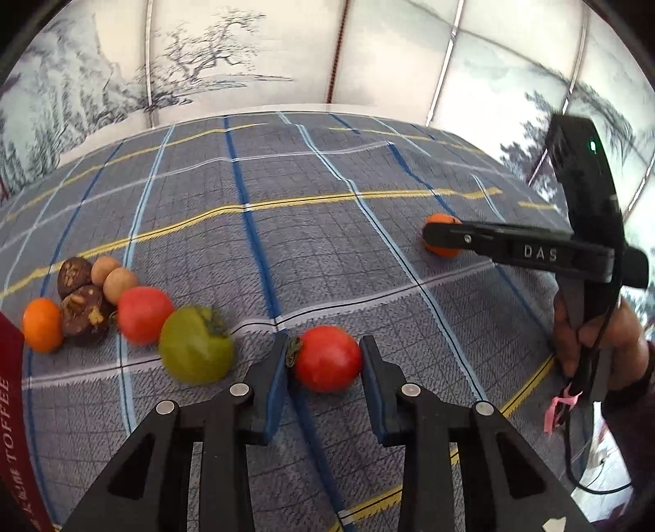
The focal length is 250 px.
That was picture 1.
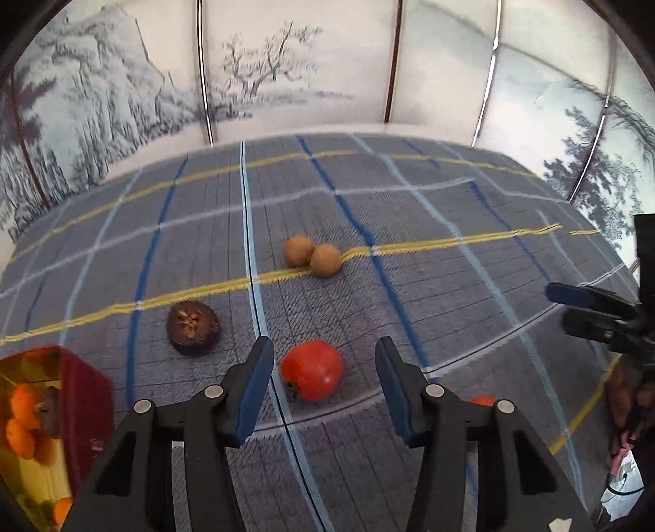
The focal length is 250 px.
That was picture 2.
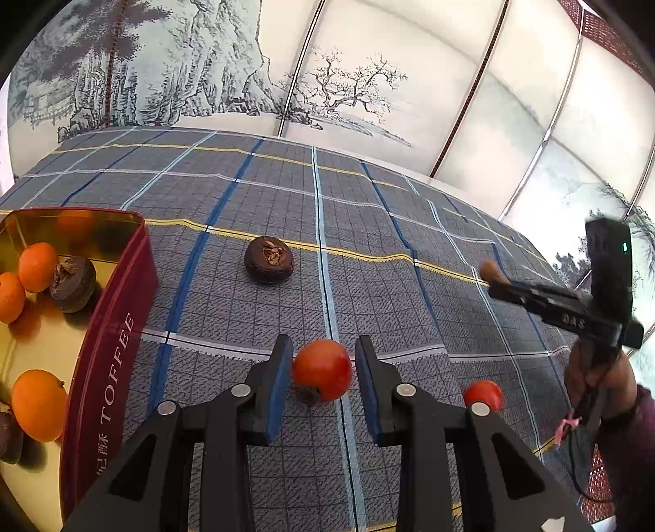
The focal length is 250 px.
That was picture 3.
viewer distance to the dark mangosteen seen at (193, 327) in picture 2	0.138 m
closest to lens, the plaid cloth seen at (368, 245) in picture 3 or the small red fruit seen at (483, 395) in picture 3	the small red fruit
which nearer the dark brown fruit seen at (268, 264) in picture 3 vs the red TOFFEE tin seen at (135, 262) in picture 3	the red TOFFEE tin
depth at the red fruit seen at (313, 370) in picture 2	0.120 m
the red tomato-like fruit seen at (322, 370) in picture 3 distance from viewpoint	0.117 m
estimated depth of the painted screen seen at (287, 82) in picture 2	0.470 m
